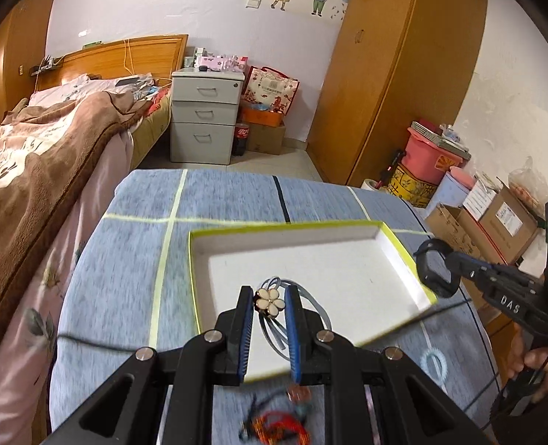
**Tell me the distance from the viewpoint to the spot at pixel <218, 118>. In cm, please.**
117.7 centimeters.

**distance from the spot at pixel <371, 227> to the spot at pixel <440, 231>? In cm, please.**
56.5 centimeters.

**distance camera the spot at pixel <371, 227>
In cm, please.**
32.1 centimeters.

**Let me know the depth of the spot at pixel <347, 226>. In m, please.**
0.302 meters.

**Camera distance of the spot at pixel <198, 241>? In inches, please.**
9.2 inches.

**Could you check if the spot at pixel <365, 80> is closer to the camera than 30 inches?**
No.

